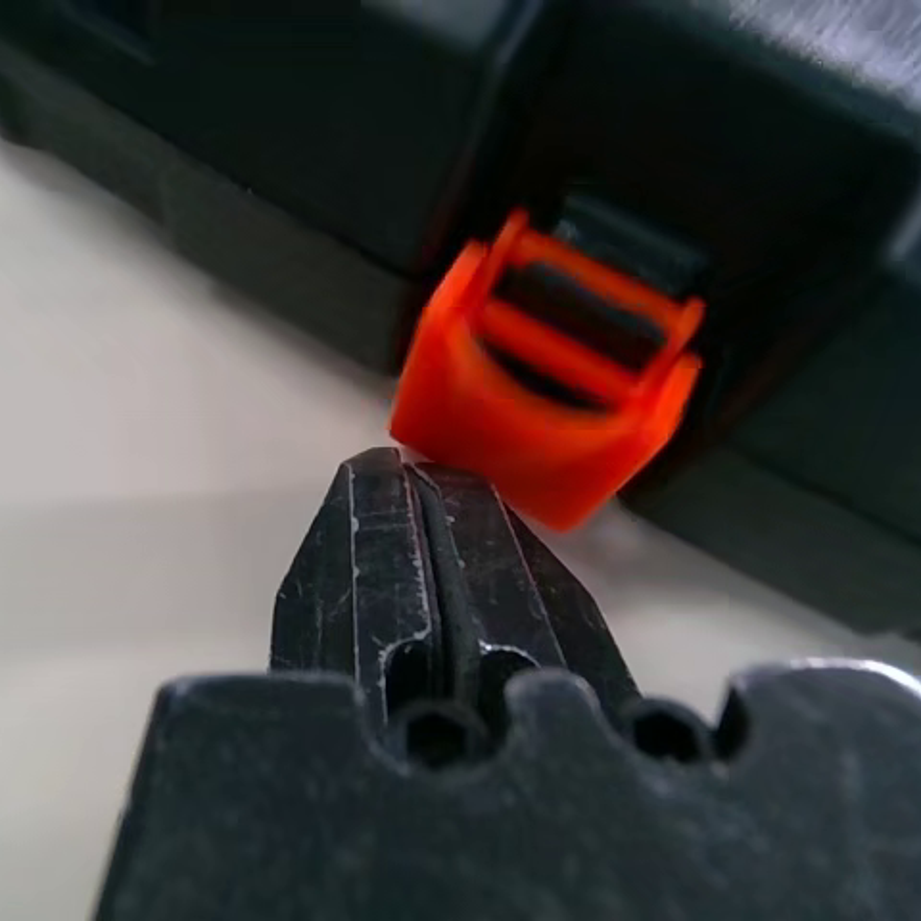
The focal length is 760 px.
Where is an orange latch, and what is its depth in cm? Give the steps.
Location: (545, 367)
Edge pixels: (423, 313), (670, 437)
Span in the image = sqrt((670 - 423)**2 + (437 - 313)**2) = 276 px
True span ~ 3.0 cm
Distance = focal length * true span / span in the image = 760 * 3.0 / 276 = 8.3 cm
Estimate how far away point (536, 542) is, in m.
0.079
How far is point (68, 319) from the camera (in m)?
0.116
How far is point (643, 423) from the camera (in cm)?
8.1
